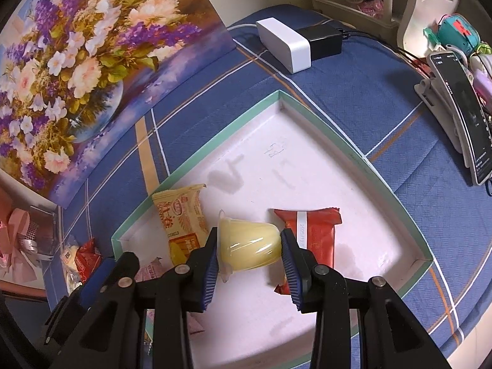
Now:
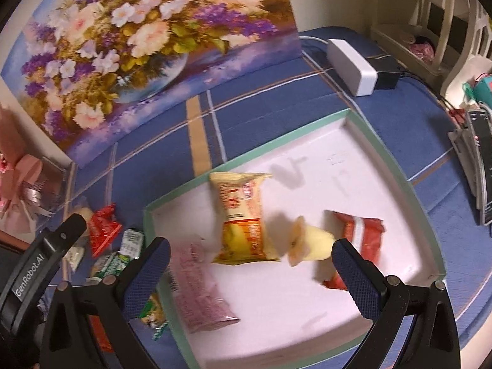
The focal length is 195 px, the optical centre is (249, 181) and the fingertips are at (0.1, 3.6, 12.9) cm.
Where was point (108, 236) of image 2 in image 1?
[92, 268]
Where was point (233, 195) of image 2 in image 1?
[167, 215]
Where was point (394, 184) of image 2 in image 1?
[348, 162]
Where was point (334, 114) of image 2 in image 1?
[263, 101]
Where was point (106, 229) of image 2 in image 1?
[90, 262]
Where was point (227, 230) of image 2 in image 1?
[170, 249]
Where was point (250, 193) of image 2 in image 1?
[180, 210]
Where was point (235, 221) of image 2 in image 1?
[172, 239]
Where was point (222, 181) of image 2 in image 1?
[159, 201]
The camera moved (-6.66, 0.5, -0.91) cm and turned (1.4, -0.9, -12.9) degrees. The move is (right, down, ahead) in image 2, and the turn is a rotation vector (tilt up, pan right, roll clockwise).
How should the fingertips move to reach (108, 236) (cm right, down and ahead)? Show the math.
Same point in image 1: (92, 268)
Lens distortion: too large to triangulate
Depth ≈ 22.1 cm
Right of the camera ≈ -20.5 cm
Down from the camera ≈ 8.1 cm
Offset = (right, down, depth) - fingertips = (-20.5, 8.1, 22.1) - (0.1, 3.6, 12.9) = (-20.6, 4.5, 9.2) cm
Between the fingers? no
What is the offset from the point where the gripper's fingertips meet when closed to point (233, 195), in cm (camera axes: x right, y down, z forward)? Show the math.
Same point in image 1: (167, 215)
Lens distortion: too large to triangulate
Depth ≈ 18.4 cm
Right of the camera = (x - centre x) · depth / focal length = (233 - 249) · 18.4 / 195 = -1.5 cm
Down from the camera = (y - centre y) · depth / focal length = (195 - 181) · 18.4 / 195 = 1.3 cm
Offset = (right, down, depth) - fingertips = (-1.5, 1.3, 18.4) - (0.1, 3.6, 12.9) = (-1.6, -2.3, 5.5) cm
Between the fingers? no
